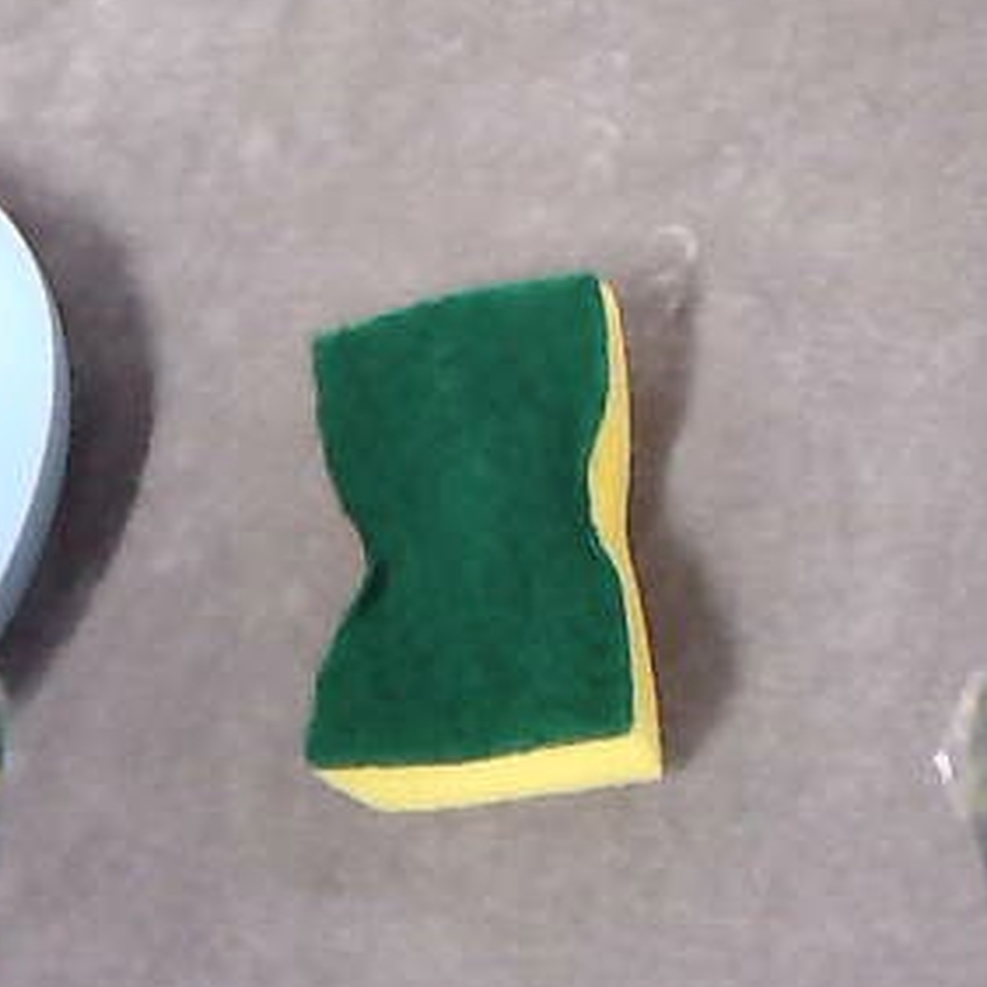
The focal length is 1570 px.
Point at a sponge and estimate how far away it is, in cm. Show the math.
Location: (484, 533)
Endpoints: (442, 300), (489, 802)
Size in pixels = sqrt((489 - 442)^2 + (802 - 300)^2) = 504 px
Physical size ≈ 10.3 cm
Distance = focal length * physical size / size in pixels = 1570 * 10.3 / 504 = 32.1 cm
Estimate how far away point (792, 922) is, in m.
0.29
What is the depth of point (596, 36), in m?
0.40
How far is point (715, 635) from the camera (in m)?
0.32
